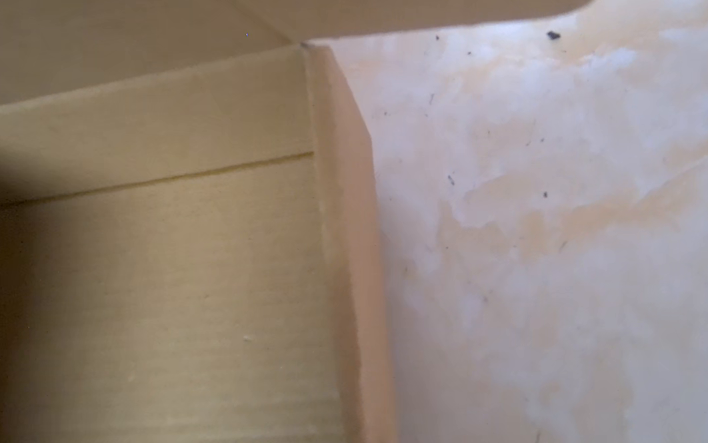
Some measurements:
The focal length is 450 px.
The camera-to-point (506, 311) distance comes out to 13.1 cm.
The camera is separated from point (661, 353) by 12.1 cm.
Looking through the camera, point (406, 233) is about 14.0 cm away.
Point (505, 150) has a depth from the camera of 13.8 cm.
